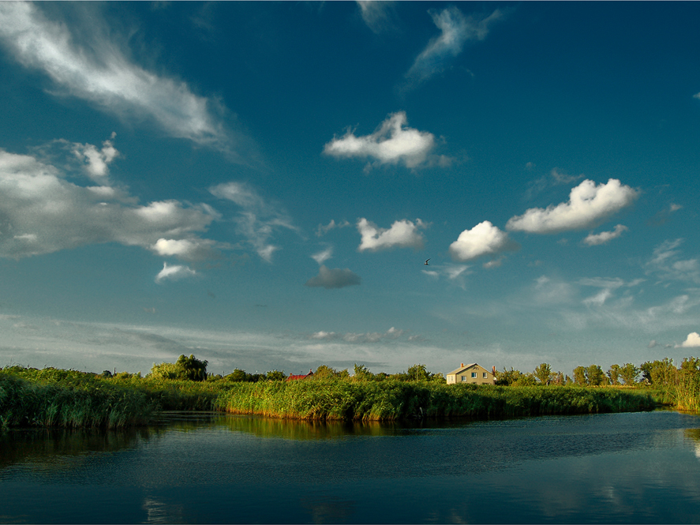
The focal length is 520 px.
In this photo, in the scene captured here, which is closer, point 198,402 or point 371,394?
point 371,394

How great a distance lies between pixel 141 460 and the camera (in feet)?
66.9

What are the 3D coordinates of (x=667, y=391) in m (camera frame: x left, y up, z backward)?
(-40.26, -16.48, -65.30)

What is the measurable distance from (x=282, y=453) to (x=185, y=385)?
39633 millimetres

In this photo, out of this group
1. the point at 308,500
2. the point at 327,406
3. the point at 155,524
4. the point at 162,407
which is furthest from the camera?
the point at 162,407

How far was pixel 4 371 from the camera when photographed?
34.6m

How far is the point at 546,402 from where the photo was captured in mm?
52252

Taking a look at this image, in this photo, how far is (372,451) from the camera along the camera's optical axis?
23426 millimetres

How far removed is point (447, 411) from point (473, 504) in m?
31.4

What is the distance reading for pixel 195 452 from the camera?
22.6 m

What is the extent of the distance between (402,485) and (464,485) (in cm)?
205

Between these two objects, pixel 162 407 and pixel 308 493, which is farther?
pixel 162 407

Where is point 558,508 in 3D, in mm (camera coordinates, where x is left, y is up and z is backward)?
(-5696, -6720, -14135)

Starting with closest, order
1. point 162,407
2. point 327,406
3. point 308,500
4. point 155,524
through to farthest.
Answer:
point 155,524 → point 308,500 → point 327,406 → point 162,407

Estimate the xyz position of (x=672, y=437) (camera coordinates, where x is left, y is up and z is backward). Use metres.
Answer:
(-18.74, -10.20, -29.87)

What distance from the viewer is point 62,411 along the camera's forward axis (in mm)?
30006

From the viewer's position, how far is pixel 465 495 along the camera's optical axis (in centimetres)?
1539

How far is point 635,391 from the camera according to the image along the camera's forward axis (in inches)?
2541

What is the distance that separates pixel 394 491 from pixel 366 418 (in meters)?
23.6

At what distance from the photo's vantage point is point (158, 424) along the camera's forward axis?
1428 inches

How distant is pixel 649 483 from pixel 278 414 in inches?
1151

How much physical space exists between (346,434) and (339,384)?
9640 millimetres
